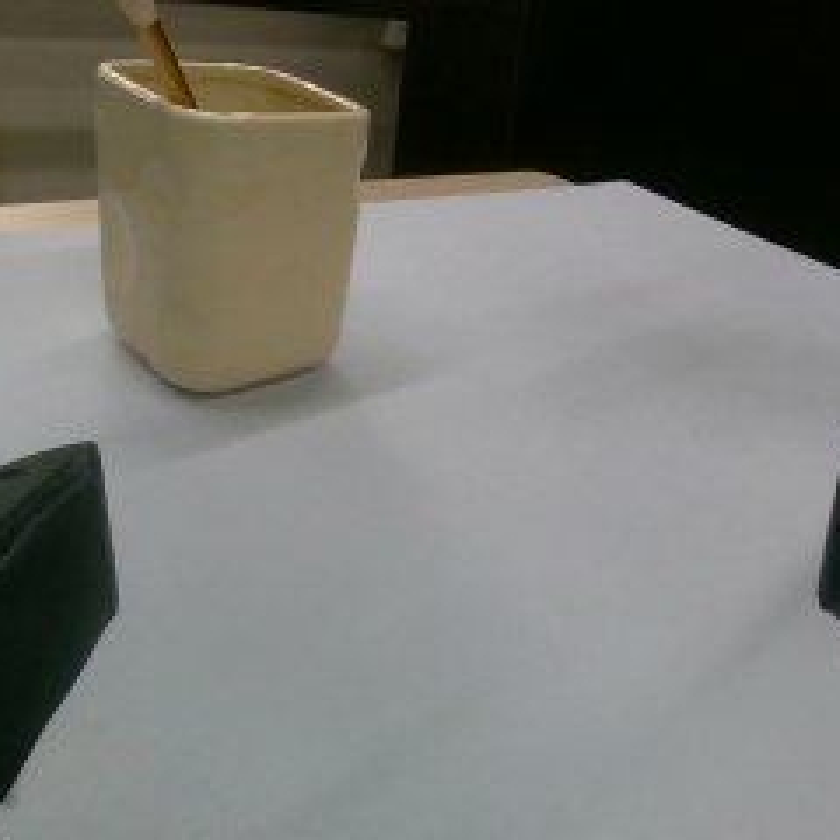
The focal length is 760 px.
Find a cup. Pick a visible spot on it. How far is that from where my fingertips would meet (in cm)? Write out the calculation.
Where the fingertips would meet: at (457, 470), depth ≈ 11.4 cm
Cup: at (229, 229), depth ≈ 26.2 cm
Ahead = object depth - fingertip depth = 26.2 - 11.4 = 14.8 cm
Right of the fingertips ≈ -6.6 cm
Down from the fingertips ≈ -7.3 cm
Distance = sqrt(ahead^2 + right^2 + down^2) = sqrt(14.8^2 + (-6.6)^2 + (-7.3)^2) = 17.8 cm
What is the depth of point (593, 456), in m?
0.314
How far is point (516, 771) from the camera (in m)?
0.189
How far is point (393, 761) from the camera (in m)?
0.186
